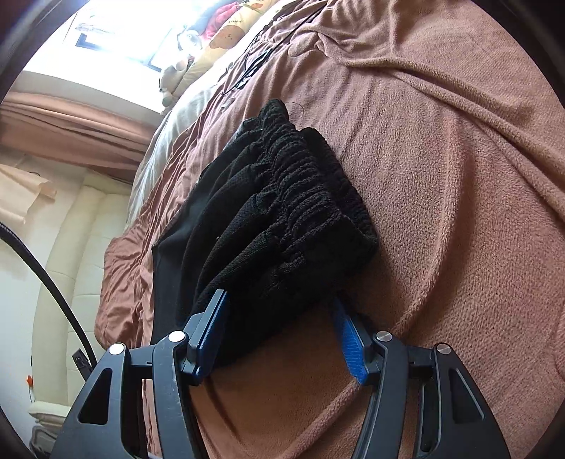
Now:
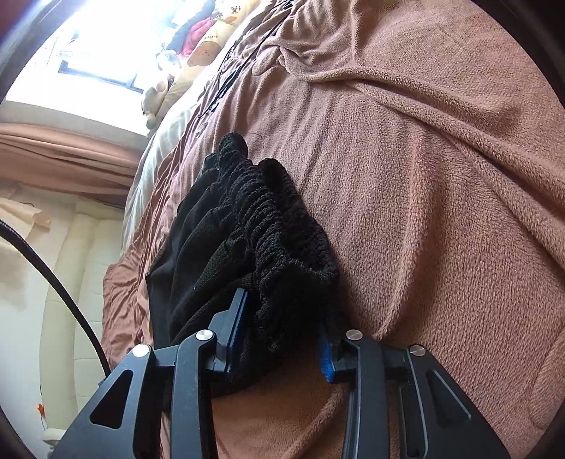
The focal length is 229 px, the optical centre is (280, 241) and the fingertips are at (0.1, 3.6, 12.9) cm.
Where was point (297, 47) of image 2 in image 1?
[337, 35]
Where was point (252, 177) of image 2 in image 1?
[295, 139]
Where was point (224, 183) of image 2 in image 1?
[265, 142]
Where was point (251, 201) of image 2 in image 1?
[293, 161]
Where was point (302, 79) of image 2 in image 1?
[342, 63]
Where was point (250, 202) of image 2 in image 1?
[292, 161]
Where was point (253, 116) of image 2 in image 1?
[288, 92]
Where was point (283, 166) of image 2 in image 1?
[323, 136]
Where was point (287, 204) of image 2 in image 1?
[328, 169]
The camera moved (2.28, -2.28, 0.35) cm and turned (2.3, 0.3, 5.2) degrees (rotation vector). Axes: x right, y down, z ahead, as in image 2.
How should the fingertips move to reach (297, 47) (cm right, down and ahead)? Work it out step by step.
Match in image 1: (337, 35)
Lens distortion: too large to triangulate
Estimated depth ≈ 17.5 cm
Right of the camera ≈ 1.8 cm
Down from the camera ≈ -20.6 cm
Offset = (right, down, depth) − fingertips = (1.8, -20.6, 17.5) − (0.1, 3.6, 12.9) = (1.7, -24.2, 4.6) cm
Between the fingers? no
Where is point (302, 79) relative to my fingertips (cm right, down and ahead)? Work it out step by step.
Match in image 1: (342, 63)
Lens distortion: too large to triangulate
Estimated depth ≈ 16.7 cm
Right of the camera ≈ 2.0 cm
Down from the camera ≈ -14.6 cm
Offset = (right, down, depth) − fingertips = (2.0, -14.6, 16.7) − (0.1, 3.6, 12.9) = (1.9, -18.2, 3.8) cm
Between the fingers? no
